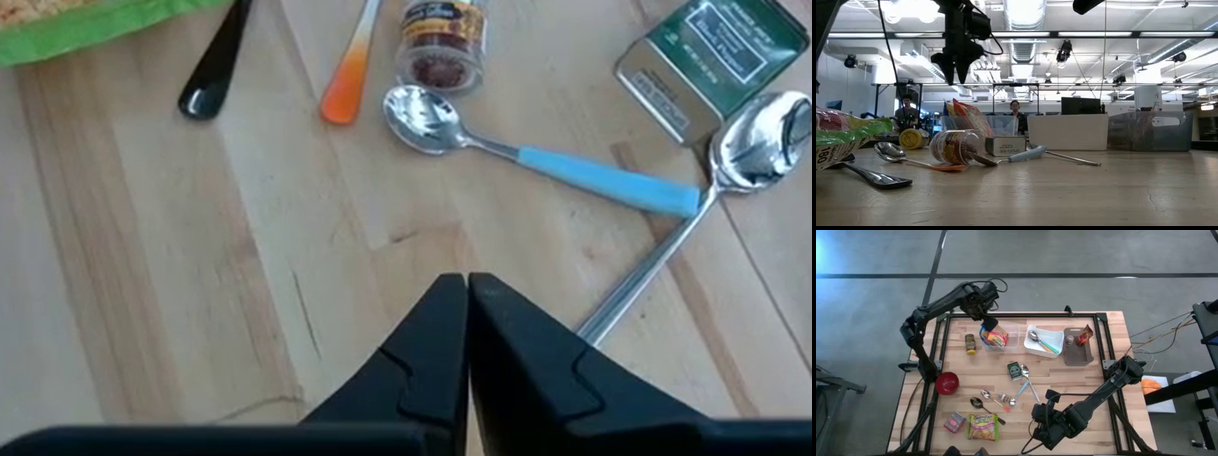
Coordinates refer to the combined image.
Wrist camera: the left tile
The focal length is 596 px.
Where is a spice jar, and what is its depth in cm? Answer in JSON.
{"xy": [439, 23], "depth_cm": 25.7}
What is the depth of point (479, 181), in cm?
27.9
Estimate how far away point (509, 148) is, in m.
0.284
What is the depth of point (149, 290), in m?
0.241
